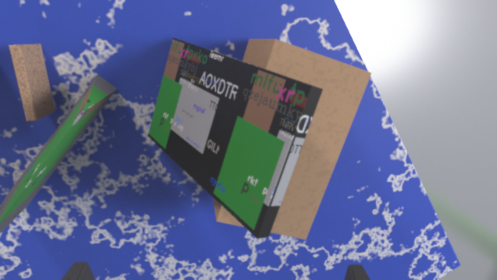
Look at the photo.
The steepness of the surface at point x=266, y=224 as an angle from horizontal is 28°.
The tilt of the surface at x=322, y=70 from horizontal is 0°.
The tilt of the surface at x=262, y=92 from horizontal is 61°.
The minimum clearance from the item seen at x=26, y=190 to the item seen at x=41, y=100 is 0.008m.
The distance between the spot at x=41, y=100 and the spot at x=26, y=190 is 0.074m.
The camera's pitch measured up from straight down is 19°.
